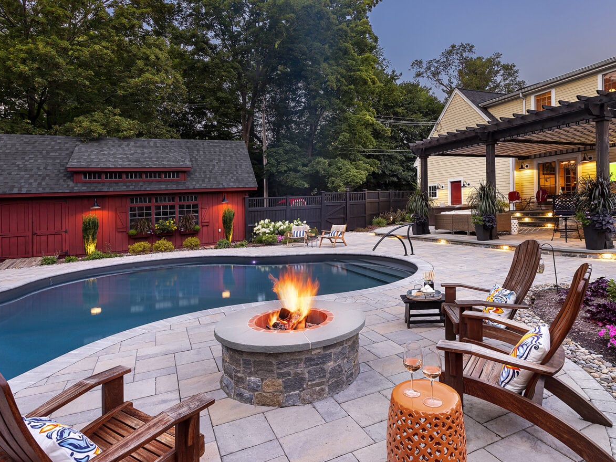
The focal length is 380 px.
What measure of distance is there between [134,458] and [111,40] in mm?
17471

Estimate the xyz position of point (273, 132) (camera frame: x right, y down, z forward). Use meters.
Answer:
(-2.05, -6.10, 23.89)

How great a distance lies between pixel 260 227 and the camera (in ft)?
46.2

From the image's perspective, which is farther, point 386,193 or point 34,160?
point 386,193

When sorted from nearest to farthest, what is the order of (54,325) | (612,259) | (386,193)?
1. (54,325)
2. (612,259)
3. (386,193)

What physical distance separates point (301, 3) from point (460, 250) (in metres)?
14.8

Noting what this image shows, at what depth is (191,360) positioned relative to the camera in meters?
3.62

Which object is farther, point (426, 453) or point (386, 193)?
point (386, 193)

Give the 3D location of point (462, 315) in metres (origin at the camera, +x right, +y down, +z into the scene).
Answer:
(1.20, 0.65, 2.86)

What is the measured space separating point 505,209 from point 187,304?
11.7 meters

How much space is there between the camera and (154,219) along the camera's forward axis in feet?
44.6

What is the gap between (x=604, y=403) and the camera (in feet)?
7.93

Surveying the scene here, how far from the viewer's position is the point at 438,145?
1263cm

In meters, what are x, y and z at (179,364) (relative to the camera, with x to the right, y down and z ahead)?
(-1.14, 1.21, 3.55)

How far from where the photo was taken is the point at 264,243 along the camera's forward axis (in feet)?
45.2

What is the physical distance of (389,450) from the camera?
1794 millimetres

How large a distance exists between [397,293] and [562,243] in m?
6.40

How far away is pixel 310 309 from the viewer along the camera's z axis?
11.4 ft

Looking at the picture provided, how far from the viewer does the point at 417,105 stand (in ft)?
91.2

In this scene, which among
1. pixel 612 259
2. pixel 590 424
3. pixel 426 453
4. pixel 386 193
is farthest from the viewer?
pixel 386 193

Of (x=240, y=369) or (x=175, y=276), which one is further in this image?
(x=175, y=276)

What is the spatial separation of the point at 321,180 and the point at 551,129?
1427cm

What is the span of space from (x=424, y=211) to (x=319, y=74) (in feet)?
34.6
